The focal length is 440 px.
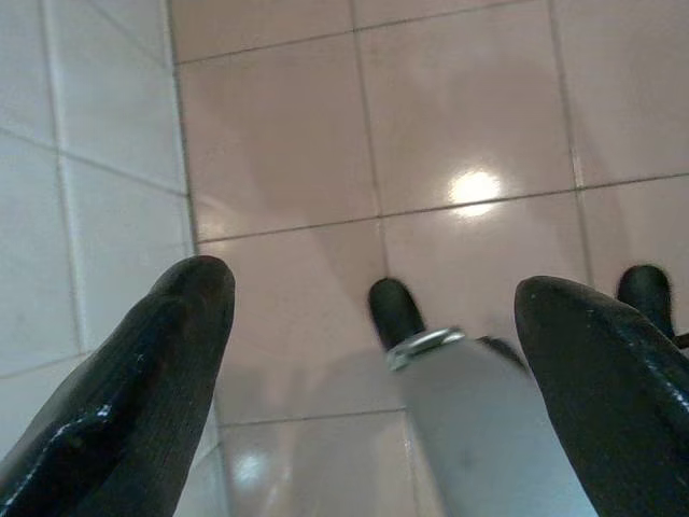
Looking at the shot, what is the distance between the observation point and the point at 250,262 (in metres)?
0.674

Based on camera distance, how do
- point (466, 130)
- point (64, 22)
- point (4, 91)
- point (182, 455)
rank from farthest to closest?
point (466, 130) > point (64, 22) > point (4, 91) > point (182, 455)

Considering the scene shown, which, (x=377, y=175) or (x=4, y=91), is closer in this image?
(x=4, y=91)

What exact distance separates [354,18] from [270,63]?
0.143 meters

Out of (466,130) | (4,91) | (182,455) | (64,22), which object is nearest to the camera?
(182,455)

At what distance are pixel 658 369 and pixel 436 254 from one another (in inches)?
23.13

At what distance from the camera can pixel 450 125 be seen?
639 millimetres

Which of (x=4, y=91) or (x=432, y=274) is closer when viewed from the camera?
(x=4, y=91)

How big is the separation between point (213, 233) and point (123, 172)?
194mm

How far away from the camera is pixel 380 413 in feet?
2.148

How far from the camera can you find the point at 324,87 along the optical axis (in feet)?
2.160

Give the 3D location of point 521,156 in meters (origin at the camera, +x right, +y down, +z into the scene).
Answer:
(0.251, -0.148, 0.628)

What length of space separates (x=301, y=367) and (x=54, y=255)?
37.9cm

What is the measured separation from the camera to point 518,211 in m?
0.628

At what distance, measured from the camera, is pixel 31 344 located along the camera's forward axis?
351 millimetres

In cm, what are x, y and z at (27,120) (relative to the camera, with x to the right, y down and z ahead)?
(-27.5, -12.0, 37.4)

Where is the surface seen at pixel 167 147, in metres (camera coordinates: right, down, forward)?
(-0.253, -0.158, 0.613)

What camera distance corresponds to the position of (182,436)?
0.074 m

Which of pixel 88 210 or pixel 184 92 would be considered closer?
pixel 88 210

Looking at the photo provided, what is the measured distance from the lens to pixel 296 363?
0.667 metres

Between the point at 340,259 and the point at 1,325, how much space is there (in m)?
0.419

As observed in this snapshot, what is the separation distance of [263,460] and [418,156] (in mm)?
519

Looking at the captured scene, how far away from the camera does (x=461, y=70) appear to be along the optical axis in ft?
2.091
